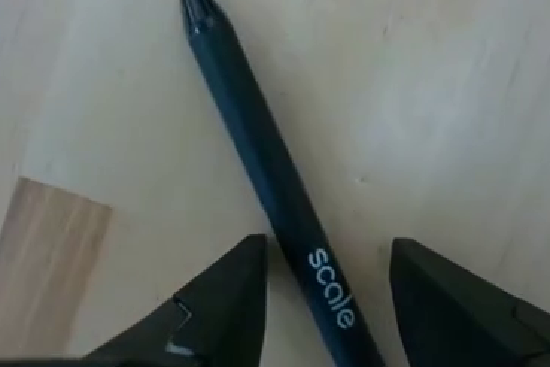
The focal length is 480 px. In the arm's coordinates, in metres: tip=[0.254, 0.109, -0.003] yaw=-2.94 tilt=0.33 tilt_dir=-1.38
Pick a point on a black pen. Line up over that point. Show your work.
Black pen: at (275, 199)
Spot straight below the gripper: (330, 257)
Offset right in the image ≈ -0.013 m
Offset up in the image ≈ 0.013 m
Image right, in the arm's axes = (cos(yaw), sin(yaw)) = (cos(-2.94), sin(-2.94)) = (-0.980, -0.200)
Image up, in the arm's axes = (-sin(yaw), cos(yaw)) = (0.200, -0.980)
Move = offset right × image right + offset up × image up = -0.013 × (-0.980, -0.200) + 0.013 × (0.200, -0.980) = (0.015, -0.010) m
Goal = tip + move = (0.254, 0.109) + (0.015, -0.010) = (0.269, 0.099) m
Length of the move = √(0.015² + (-0.010)²) = 0.018 m
Already lined up (within 0.02 m)? 0.018 < 0.02, so yes
